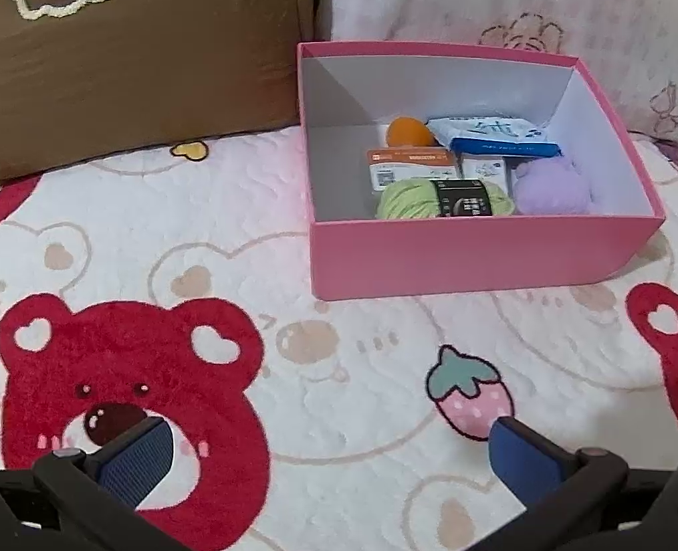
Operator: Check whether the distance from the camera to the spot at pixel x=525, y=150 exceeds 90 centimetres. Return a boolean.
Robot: False
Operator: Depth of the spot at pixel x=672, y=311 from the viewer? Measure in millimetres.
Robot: Around 408 millimetres.
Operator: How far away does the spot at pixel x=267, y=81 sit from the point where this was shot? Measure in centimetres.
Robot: Around 44.4 centimetres.
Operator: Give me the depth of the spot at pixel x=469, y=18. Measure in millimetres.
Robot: Around 422 millimetres.
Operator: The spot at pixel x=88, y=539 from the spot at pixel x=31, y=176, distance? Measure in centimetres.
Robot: Around 51.3 centimetres.
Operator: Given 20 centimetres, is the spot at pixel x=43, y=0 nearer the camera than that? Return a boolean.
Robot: False
